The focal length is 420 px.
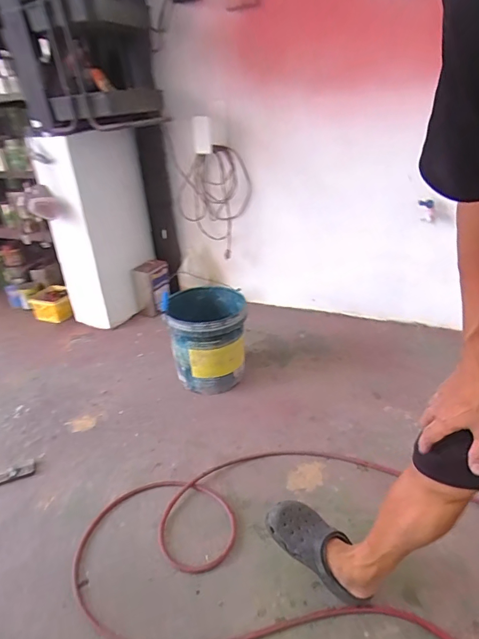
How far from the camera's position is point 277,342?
1.892 m

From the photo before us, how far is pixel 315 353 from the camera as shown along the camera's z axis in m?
1.811

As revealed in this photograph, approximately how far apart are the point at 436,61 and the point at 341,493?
1673 millimetres

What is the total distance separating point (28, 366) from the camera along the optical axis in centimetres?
185.2

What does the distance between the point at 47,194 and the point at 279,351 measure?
125.3 cm

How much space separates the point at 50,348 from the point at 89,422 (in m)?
0.654

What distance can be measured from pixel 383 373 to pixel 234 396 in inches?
23.17

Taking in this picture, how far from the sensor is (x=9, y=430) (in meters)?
1.482

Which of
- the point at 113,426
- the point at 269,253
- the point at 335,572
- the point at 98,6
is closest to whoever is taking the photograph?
the point at 335,572

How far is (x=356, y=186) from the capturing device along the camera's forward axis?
1.949 meters

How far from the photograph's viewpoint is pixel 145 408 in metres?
1.546

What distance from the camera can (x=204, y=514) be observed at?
1.127 meters

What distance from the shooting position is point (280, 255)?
2179mm

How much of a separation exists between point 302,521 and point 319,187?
1533mm

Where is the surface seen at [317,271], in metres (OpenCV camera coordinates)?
(0.402, -0.243, 2.168)

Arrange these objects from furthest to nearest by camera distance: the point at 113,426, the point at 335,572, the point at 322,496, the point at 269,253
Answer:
the point at 269,253, the point at 113,426, the point at 322,496, the point at 335,572

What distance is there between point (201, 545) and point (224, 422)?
451mm

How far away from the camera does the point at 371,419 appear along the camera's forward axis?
143.2 cm

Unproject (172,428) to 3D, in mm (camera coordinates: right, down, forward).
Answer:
(-232, 377, 1435)

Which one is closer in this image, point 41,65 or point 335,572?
point 335,572

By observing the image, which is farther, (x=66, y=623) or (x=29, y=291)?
(x=29, y=291)

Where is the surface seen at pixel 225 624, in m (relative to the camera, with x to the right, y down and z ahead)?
(-0.029, 0.653, 0.886)
